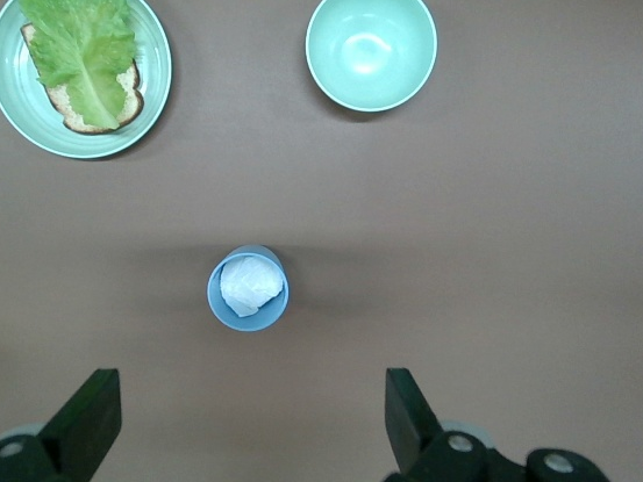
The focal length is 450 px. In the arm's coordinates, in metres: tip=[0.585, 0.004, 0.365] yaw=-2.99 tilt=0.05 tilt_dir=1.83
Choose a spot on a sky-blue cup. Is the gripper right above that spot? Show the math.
Sky-blue cup: pixel (270, 313)
Spot straight below the gripper: (272, 218)
Gap right in the image ≈ -0.003 m
Gap up in the image ≈ -0.087 m
Image right, in the arm's axes = (cos(yaw), sin(yaw)) = (cos(-2.99), sin(-2.99)) = (-0.989, -0.151)
Image up, in the arm's axes = (-sin(yaw), cos(yaw)) = (0.151, -0.989)
Move = gap right × image right + gap up × image up = -0.003 × (-0.989, -0.151) + (-0.087) × (0.151, -0.989) = (-0.010, 0.086) m
Goal = tip + move = (0.585, 0.004) + (-0.010, 0.086) = (0.575, 0.090) m
Distance to move = √((-0.010)² + 0.086²) = 0.087 m
Lined up (within 0.02 m)? 0.087 ≥ 0.02, so no
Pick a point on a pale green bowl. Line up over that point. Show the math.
Pale green bowl: pixel (370, 41)
Spot straight below the gripper: (272, 218)
Gap right in the image ≈ 0.112 m
Gap up in the image ≈ 0.199 m
Image right, in the arm's axes = (cos(yaw), sin(yaw)) = (cos(-2.99), sin(-2.99)) = (-0.989, -0.151)
Image up, in the arm's axes = (-sin(yaw), cos(yaw)) = (0.151, -0.989)
Move = gap right × image right + gap up × image up = 0.112 × (-0.989, -0.151) + 0.199 × (0.151, -0.989) = (-0.081, -0.214) m
Goal = tip + move = (0.585, 0.004) + (-0.081, -0.214) = (0.504, -0.210) m
Distance to move = √((-0.081)² + (-0.214)²) = 0.229 m
Lined up already (within 0.02 m)? 0.229 ≥ 0.02, so no
